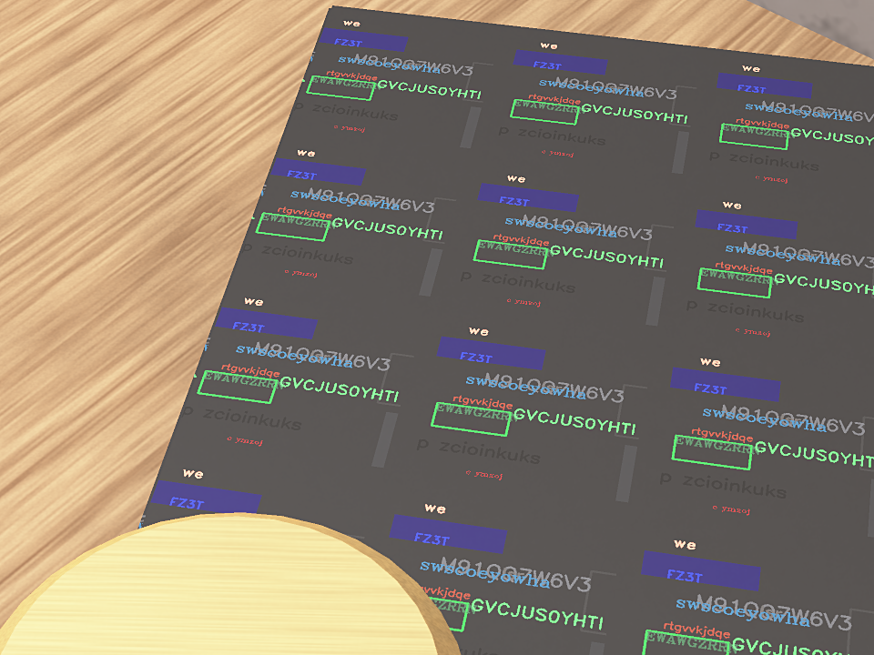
Tell me the distance from the viewpoint to the point at (460, 109). In centimeters, please. Reply in plain English.
Roughly 55.1 cm.
Tell me the distance from the viewpoint to the point at (682, 488). In centimeters, please. Reply in plain English.
Roughly 46.2 cm.
Tell me the distance from the viewpoint to the point at (106, 23). In centimeters, please. Reply in plain English.
Roughly 59.6 cm.
